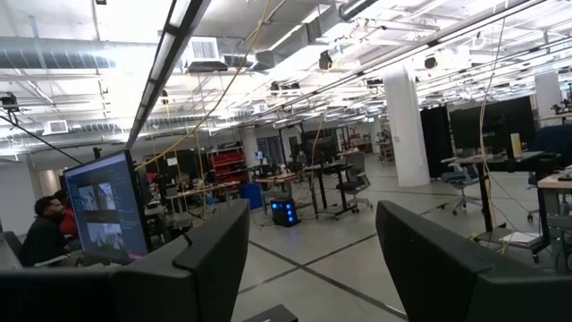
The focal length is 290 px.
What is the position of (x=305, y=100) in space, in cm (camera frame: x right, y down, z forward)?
(37.3, -121.6, 572.2)

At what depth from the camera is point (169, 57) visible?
2.279 m

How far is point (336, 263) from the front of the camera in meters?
3.353

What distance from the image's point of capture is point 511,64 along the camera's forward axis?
491.0cm

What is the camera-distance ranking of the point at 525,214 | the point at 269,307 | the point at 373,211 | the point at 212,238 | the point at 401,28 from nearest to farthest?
the point at 212,238 → the point at 269,307 → the point at 525,214 → the point at 401,28 → the point at 373,211

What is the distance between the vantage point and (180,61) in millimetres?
3518

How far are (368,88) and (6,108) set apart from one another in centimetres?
621.0

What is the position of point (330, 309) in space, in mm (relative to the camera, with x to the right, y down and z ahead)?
(378, 1262, 2476)

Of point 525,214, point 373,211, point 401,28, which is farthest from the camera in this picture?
point 373,211

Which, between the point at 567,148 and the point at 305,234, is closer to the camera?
the point at 567,148

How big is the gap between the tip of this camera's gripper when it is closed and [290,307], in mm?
2805

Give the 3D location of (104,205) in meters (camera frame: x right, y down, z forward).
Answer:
(-0.711, 0.168, 1.120)

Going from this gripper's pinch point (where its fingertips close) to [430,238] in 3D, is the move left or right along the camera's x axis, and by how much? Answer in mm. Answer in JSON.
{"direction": "right", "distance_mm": 26}

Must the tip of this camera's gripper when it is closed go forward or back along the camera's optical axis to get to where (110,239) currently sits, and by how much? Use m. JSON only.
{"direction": "forward", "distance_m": 1.030}

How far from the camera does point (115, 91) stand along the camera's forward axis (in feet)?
15.696

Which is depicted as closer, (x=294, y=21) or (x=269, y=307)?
(x=269, y=307)

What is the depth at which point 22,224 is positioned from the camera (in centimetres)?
472.5

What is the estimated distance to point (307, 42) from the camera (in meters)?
3.975

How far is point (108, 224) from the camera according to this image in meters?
1.126

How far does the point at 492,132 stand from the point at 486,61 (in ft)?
9.863

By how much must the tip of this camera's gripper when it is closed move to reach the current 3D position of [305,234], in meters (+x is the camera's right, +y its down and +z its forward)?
(0.284, 1.111, 4.399)

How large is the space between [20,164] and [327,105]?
18.074 ft

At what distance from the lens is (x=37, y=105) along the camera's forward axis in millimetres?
4691

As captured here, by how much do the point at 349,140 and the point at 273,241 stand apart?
103.43 inches

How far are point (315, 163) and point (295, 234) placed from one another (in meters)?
1.309

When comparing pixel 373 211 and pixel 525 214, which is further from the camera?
pixel 373 211

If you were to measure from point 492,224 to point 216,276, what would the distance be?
12.983 ft
